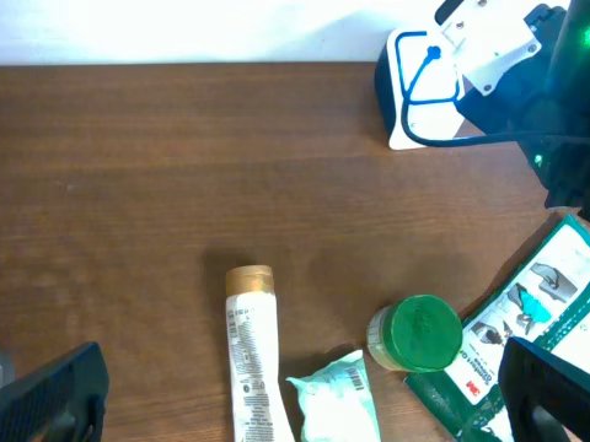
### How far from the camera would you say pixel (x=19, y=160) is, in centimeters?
45.4cm or so.

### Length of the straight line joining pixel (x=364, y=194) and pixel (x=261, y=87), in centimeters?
About 19.5cm, straight-line.

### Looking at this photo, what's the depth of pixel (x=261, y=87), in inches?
20.5in.

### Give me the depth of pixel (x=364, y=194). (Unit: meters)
Close to 0.482m.

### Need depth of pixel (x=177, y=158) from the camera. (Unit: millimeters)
About 474mm from the camera.

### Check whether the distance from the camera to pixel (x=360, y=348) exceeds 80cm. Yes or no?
No

